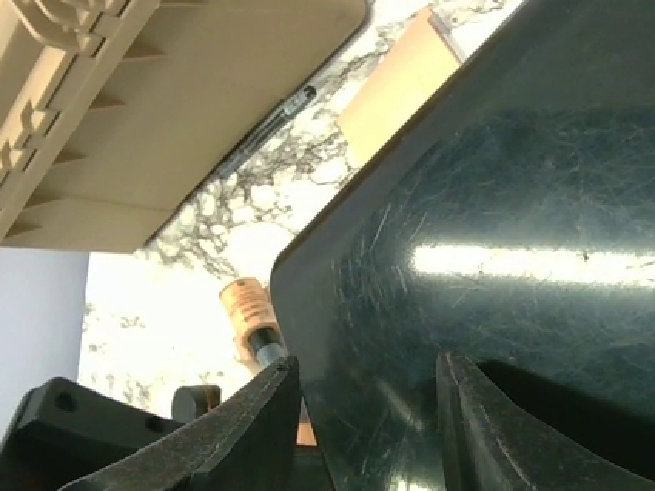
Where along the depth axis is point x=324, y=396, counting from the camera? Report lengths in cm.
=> Approximately 18.5 centimeters.
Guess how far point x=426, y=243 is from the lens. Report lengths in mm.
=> That's 163 millimeters.
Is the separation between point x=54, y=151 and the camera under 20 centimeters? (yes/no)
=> No.
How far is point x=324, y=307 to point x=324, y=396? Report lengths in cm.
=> Estimated: 2.8 centimeters.
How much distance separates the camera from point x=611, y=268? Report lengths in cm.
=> About 12.2 centimeters from the camera.
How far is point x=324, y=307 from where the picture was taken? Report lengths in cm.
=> About 19.0 centimeters from the camera.
